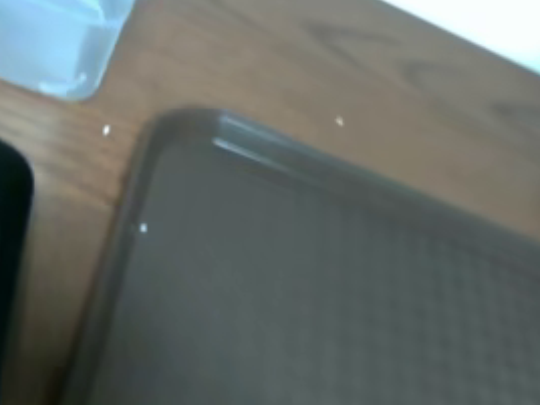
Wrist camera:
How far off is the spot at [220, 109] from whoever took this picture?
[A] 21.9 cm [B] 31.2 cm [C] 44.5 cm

[C] 44.5 cm

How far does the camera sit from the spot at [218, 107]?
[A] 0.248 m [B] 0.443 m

[B] 0.443 m

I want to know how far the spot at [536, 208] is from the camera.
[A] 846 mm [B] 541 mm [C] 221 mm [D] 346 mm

[B] 541 mm

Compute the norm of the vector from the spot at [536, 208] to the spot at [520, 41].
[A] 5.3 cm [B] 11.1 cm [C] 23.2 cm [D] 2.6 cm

[C] 23.2 cm

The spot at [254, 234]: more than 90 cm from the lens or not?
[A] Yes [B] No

[B] No

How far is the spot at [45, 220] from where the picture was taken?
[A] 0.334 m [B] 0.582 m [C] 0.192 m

[A] 0.334 m

